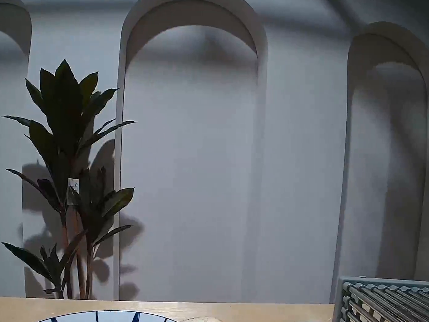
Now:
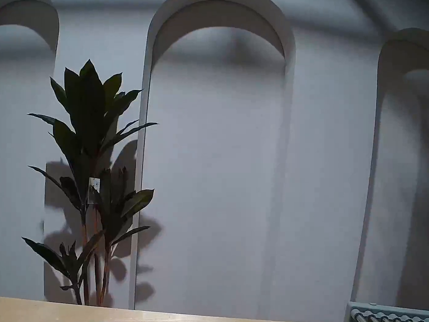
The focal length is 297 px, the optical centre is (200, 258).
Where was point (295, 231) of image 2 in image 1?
[275, 224]
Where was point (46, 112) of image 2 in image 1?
[22, 114]
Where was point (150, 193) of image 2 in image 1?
[130, 191]
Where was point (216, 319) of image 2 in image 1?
[210, 305]
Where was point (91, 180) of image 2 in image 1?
[70, 181]
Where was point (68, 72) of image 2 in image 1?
[43, 72]
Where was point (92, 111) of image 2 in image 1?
[69, 111]
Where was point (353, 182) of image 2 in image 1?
[328, 173]
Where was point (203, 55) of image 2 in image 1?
[177, 53]
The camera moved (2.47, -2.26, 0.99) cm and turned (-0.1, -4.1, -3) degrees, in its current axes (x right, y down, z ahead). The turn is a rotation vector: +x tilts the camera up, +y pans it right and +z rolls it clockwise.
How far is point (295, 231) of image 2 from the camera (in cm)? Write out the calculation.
Same point in image 1: (275, 224)
Lens distortion: small
Corrected for the turn = (275, 224) rotated by (0.1, 4.1, 3) degrees = (300, 227)
Disparity in x = 300 - 295 = 5 px, too small to triangulate
Depth by eye ≈ 161.6 cm
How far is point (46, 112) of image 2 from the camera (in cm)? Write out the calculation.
Same point in image 1: (22, 114)
Lens distortion: too large to triangulate
Depth by eye ≈ 163.0 cm
